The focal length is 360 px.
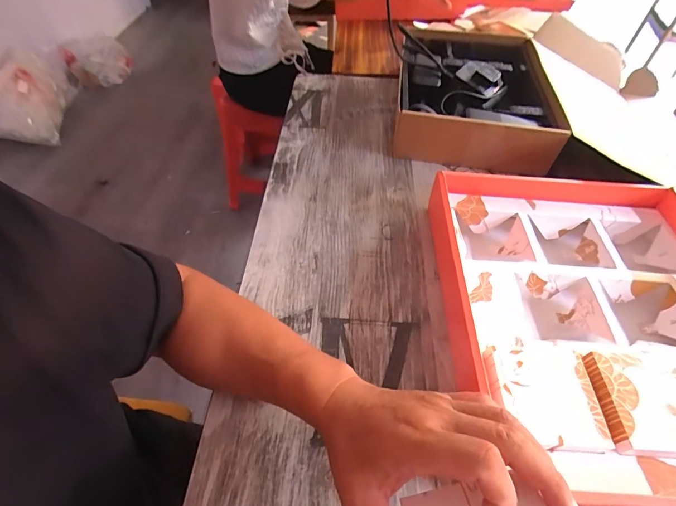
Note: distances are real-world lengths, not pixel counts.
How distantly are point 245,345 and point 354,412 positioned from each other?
110mm

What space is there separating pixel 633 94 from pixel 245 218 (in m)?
1.316

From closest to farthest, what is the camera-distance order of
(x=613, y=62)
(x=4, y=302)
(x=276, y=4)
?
(x=4, y=302) → (x=613, y=62) → (x=276, y=4)

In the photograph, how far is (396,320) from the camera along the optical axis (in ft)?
1.399

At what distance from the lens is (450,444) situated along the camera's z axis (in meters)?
0.214

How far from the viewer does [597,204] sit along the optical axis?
1.682 feet

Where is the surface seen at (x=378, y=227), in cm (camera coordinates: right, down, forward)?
(5.9, -3.7, 52.0)

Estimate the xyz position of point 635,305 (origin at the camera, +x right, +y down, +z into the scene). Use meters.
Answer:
(0.361, 0.064, 0.442)

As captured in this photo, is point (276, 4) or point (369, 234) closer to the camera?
point (369, 234)

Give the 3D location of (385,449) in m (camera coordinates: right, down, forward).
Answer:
(0.030, 0.125, 0.232)

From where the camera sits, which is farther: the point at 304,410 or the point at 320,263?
the point at 320,263

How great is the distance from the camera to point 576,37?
777 millimetres

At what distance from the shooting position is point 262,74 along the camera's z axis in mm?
1170

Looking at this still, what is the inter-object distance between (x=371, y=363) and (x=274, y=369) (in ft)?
0.422

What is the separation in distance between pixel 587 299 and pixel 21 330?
0.512m

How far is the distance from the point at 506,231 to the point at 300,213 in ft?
0.950

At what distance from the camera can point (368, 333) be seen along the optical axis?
41.5 centimetres

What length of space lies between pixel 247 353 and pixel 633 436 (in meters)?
0.331

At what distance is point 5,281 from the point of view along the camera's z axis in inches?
8.10

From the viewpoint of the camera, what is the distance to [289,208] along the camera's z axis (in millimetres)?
538

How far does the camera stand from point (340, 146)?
64.8 centimetres

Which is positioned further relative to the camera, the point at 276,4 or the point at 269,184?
the point at 276,4

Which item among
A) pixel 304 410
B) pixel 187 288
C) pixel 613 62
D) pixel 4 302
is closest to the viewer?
pixel 4 302
